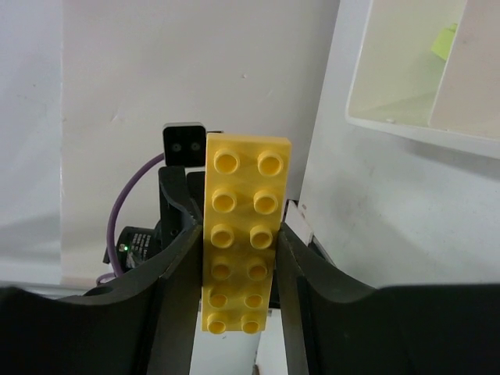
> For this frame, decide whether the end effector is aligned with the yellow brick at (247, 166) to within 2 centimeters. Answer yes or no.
no
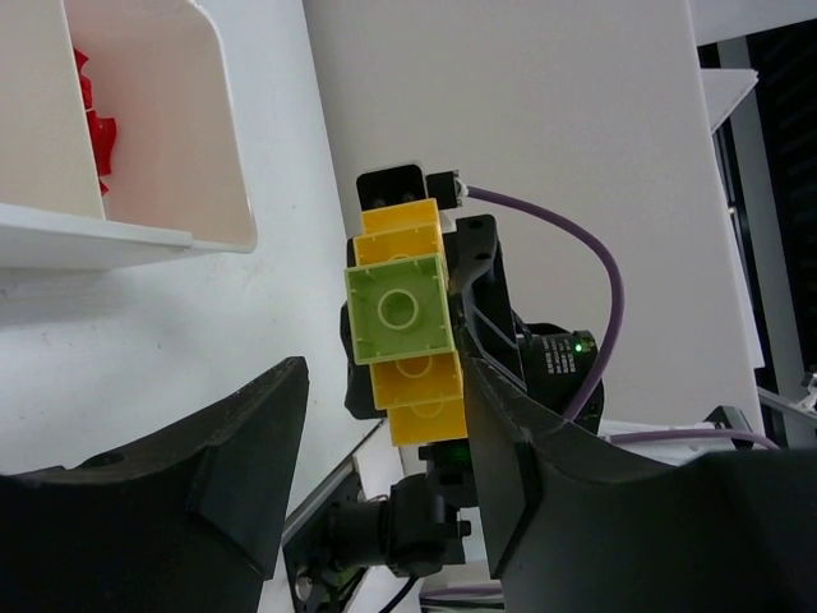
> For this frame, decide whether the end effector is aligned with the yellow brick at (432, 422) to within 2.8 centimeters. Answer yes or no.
no
